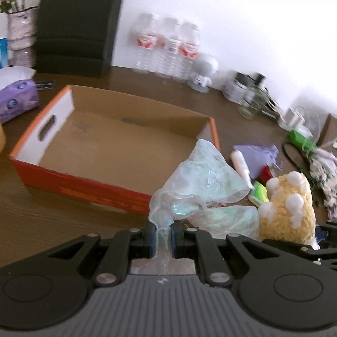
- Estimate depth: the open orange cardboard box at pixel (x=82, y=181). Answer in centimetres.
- Approx. 24.3 centimetres.
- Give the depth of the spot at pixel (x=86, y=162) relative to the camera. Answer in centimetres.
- Approx. 33.8 centimetres.
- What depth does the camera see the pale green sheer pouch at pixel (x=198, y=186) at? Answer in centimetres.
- Approx. 15.5 centimetres.
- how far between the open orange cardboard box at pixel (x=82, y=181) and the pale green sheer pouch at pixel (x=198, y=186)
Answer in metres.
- Approx. 0.166 metres.
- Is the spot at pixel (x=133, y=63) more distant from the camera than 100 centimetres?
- Nope.
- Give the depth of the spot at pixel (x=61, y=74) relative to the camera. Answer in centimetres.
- Approx. 52.0 centimetres.
